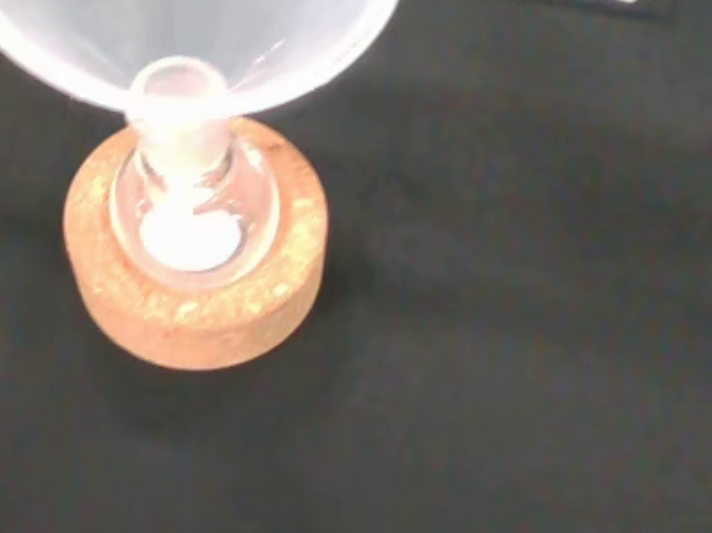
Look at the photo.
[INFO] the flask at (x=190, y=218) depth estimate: 30.1 cm.
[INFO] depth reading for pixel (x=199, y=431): 31.5 cm.
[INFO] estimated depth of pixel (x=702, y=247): 36.2 cm.
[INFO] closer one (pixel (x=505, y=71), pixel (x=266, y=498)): Pixel (x=266, y=498).
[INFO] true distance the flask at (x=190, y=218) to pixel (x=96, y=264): 3.1 cm.
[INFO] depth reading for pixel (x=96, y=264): 30.7 cm.
